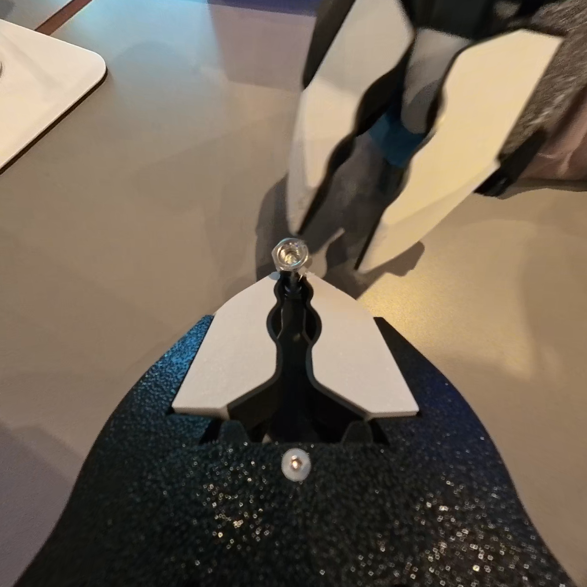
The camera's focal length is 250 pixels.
Input: delta depth the point at <147, 57> vs the point at <565, 482>?
Output: 4.3 in
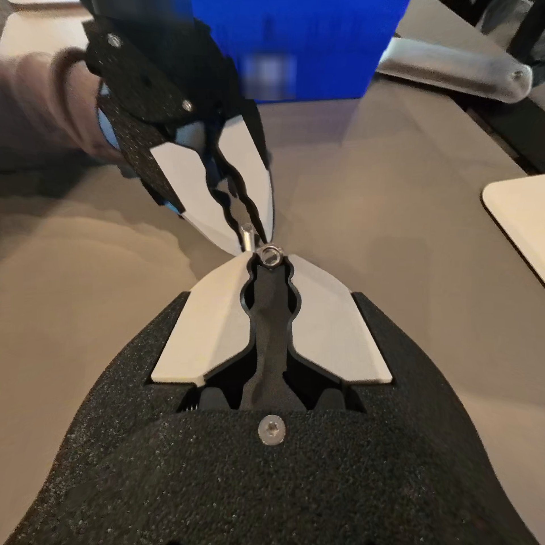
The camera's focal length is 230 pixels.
Input: delta depth the point at <465, 175> vs the point at <445, 382>?
Output: 7.6 in
